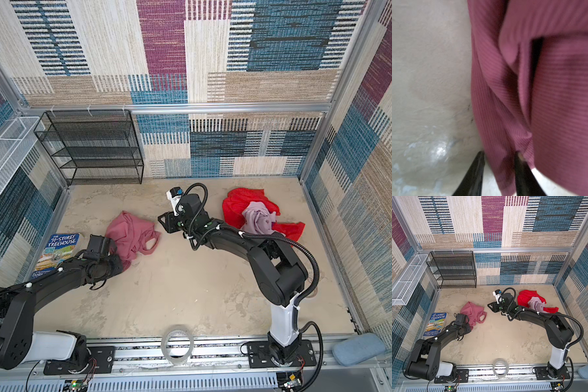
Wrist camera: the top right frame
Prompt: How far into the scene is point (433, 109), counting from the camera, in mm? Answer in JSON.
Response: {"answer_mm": 95}

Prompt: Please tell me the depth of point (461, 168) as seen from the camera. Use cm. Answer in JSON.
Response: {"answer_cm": 10.0}

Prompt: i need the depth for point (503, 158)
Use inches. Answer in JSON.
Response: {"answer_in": 3.6}

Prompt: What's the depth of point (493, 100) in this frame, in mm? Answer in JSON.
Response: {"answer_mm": 91}

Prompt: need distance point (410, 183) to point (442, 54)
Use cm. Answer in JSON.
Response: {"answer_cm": 10.0}

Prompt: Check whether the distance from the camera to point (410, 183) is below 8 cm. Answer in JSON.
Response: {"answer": false}

